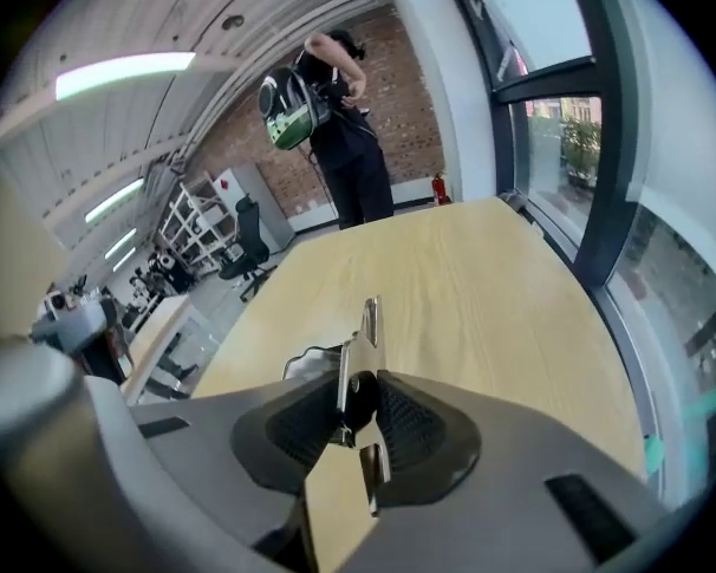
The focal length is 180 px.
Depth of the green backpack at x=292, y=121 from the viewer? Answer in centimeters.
Around 60.0 centimeters.
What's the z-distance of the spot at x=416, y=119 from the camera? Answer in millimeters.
Around 1540 millimeters.
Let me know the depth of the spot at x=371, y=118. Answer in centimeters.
Around 163.4 centimeters.
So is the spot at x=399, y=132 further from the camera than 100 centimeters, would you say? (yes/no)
Yes.
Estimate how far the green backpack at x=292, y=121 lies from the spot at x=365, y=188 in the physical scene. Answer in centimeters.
Around 51.9 centimeters.
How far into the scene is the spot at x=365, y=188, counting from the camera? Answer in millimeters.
Around 949 millimeters.
